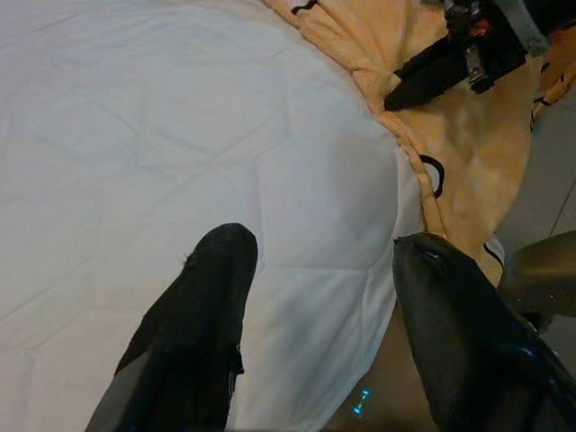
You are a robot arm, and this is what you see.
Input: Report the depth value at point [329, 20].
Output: roughly 31.8 centimetres
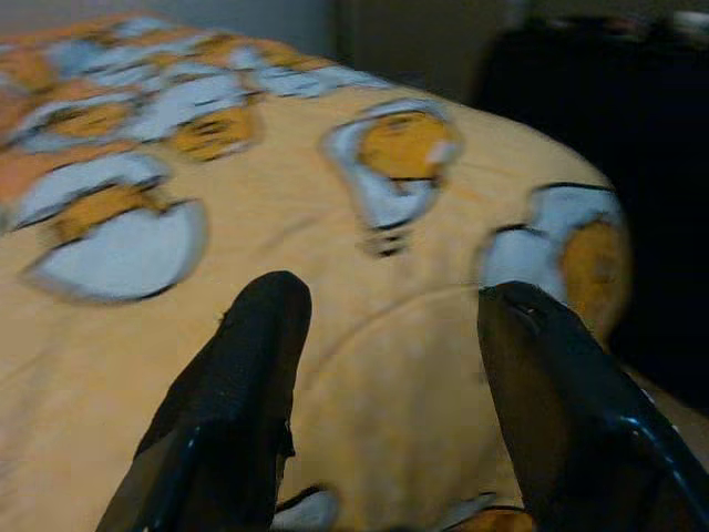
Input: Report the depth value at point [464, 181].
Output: roughly 36.8 centimetres
